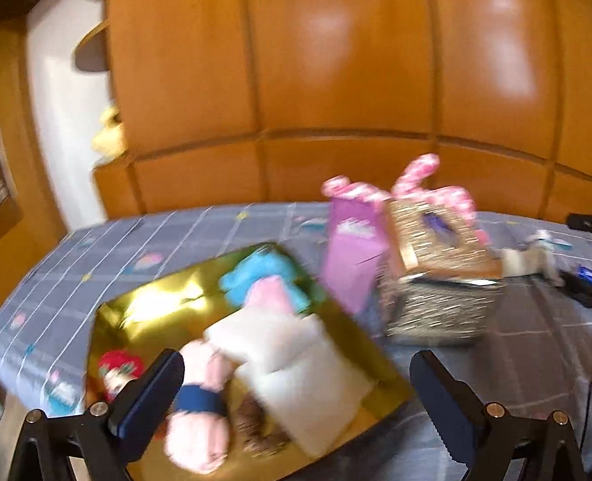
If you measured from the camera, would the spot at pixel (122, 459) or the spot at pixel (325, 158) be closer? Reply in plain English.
Pretty sure it's the spot at pixel (122, 459).

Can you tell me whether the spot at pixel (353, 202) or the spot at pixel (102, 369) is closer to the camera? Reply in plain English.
It looks like the spot at pixel (102, 369) is nearer.

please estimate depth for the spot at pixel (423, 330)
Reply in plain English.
0.233 meters, roughly.

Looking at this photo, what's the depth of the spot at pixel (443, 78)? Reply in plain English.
Its depth is about 0.427 meters.

